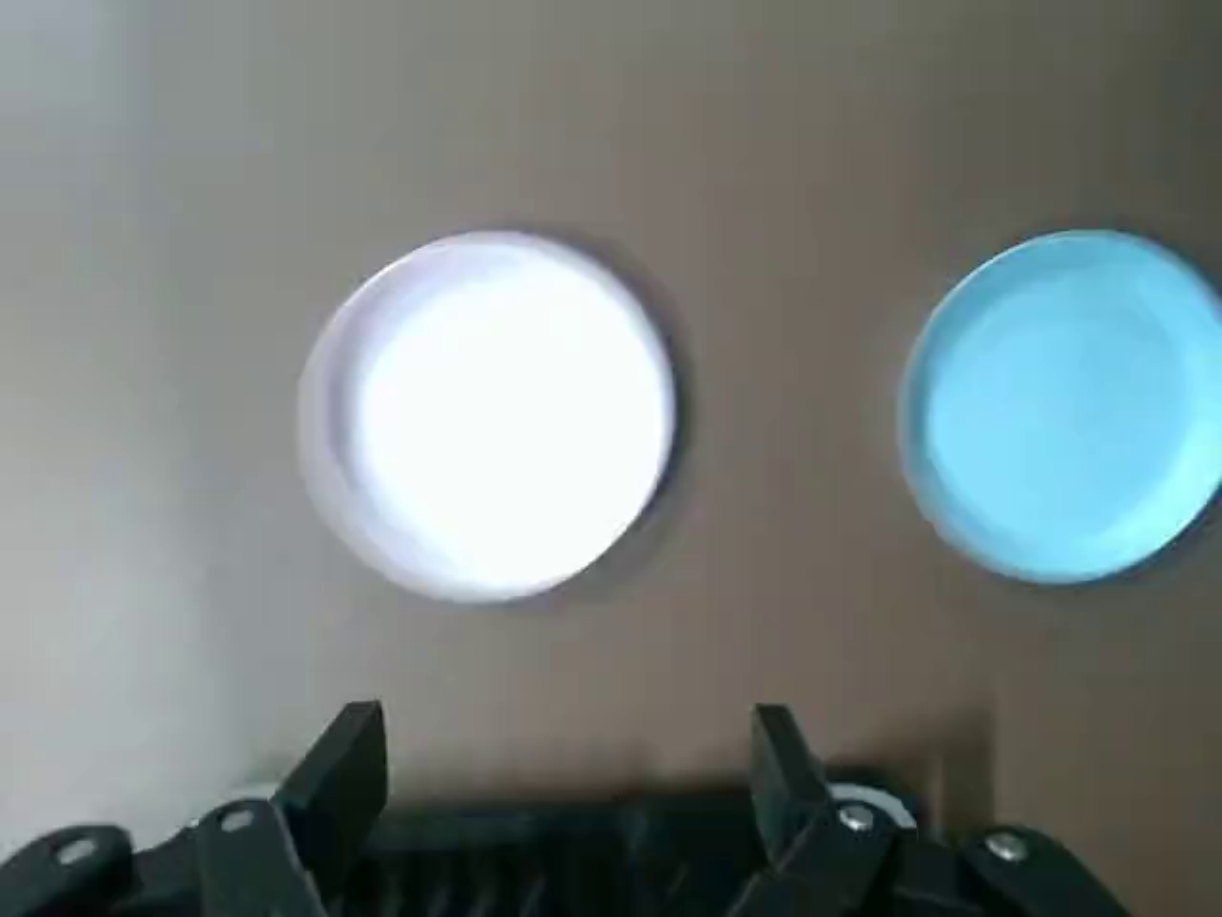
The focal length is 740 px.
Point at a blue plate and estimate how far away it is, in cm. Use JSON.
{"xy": [1068, 430], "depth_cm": 41.3}
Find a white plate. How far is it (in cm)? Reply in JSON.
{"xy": [493, 409], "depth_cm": 40.3}
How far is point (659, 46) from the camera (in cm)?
38.9
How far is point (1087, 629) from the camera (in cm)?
42.5
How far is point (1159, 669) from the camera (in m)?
0.43
